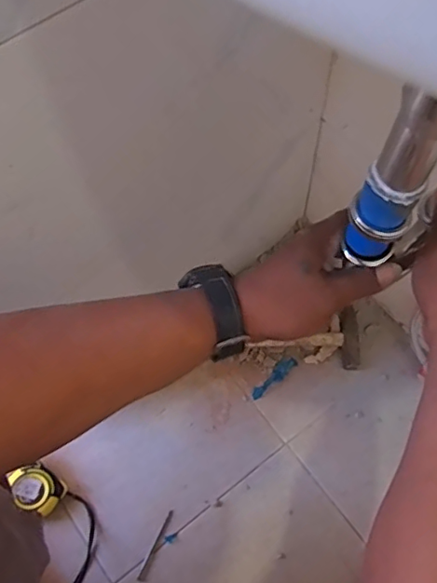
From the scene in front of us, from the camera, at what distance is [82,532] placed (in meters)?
0.768

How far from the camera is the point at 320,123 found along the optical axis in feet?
2.225

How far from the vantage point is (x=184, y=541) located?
2.525 ft

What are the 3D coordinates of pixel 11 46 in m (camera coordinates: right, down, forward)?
(-0.126, -0.150, 0.350)

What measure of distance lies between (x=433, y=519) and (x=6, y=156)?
36.5cm

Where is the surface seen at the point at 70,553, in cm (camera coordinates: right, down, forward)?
(-19.8, 35.3, 75.6)

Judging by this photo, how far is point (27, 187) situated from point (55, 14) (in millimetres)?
139

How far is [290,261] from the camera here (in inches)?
15.04

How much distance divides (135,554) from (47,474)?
164mm

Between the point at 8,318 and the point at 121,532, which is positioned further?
the point at 121,532

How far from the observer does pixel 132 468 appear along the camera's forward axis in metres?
0.800

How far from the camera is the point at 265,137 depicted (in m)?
0.625

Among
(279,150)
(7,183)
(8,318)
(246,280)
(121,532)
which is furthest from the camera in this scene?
(121,532)

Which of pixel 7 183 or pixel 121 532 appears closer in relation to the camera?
pixel 7 183

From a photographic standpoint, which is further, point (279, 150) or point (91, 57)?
point (279, 150)

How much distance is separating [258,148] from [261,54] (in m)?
0.139

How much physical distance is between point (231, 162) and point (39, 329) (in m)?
0.356

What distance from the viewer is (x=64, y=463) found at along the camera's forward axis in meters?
0.802

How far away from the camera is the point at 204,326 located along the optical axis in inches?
14.70

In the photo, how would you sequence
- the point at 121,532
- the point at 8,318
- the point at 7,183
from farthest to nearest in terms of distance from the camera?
the point at 121,532
the point at 7,183
the point at 8,318

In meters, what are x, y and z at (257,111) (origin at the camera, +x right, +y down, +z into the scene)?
(0.041, -0.188, 0.581)

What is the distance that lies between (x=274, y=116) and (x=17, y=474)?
1.902ft

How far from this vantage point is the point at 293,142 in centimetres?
67.0
